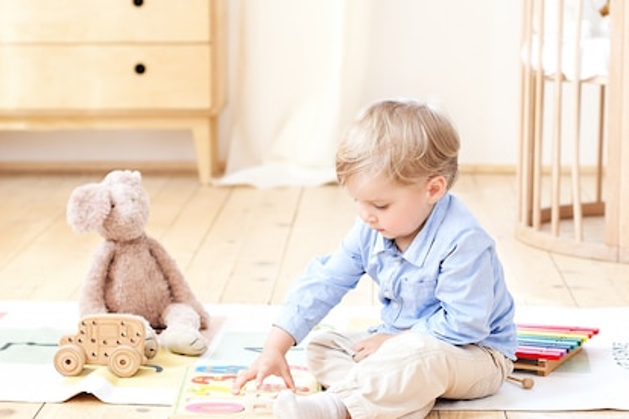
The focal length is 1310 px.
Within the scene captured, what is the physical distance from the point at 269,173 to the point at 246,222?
0.63 m

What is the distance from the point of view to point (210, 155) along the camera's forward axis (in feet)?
12.4

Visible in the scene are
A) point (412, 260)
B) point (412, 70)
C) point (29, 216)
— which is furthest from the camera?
point (412, 70)

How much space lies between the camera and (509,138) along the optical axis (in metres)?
3.98

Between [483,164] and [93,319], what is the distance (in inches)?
87.6

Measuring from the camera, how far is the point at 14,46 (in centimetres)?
362

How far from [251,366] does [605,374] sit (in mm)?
530

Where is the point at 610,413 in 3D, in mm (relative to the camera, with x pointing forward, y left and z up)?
(1786, -403, -279)

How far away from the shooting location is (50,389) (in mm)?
1890

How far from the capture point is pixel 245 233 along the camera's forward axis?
3.09m

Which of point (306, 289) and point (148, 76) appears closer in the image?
point (306, 289)

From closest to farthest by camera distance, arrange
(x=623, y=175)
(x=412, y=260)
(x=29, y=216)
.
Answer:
(x=412, y=260), (x=623, y=175), (x=29, y=216)

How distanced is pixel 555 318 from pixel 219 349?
61 centimetres

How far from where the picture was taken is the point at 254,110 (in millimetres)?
3942

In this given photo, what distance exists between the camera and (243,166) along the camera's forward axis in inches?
156

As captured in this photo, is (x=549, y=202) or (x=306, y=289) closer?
(x=306, y=289)

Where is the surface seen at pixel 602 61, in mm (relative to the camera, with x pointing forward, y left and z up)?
(2744, -607, 312)

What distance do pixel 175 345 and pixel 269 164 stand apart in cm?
192

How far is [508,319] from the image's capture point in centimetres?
187

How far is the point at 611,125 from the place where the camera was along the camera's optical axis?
273cm

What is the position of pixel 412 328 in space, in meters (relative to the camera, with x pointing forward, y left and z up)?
(1.86, -0.14, -0.17)

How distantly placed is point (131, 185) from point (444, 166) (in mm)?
601
